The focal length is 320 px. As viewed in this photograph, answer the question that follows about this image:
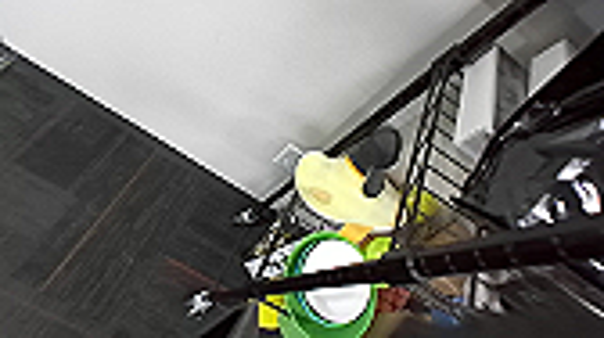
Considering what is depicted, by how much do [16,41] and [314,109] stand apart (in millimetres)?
1022

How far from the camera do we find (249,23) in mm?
616

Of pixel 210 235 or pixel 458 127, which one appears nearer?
pixel 458 127

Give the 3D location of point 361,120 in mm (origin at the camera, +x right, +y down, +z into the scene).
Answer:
(136, -123, 688)

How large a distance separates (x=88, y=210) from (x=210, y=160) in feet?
1.37

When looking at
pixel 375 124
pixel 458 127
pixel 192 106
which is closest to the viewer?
pixel 458 127

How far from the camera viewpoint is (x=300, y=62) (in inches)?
25.12

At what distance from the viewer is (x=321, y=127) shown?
0.76 metres

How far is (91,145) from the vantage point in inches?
43.53

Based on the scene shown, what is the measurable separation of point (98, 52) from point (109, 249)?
596 millimetres

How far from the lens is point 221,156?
107.1 cm

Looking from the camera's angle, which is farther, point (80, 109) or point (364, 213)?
point (80, 109)

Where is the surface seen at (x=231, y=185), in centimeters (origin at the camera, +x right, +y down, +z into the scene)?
(-25.9, 2.8, 126.8)

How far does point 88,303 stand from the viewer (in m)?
0.95

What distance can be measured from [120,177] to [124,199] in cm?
7.8

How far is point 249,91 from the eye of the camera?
0.76 meters

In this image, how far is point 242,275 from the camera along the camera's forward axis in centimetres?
116.6

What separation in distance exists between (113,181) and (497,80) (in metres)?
1.13

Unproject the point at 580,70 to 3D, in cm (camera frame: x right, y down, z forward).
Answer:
(26.8, -10.2, 30.3)

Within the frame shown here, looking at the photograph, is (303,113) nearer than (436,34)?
No

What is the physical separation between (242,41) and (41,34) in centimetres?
70.3

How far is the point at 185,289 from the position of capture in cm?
107.8

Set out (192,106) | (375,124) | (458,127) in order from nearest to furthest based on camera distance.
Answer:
(458,127)
(375,124)
(192,106)
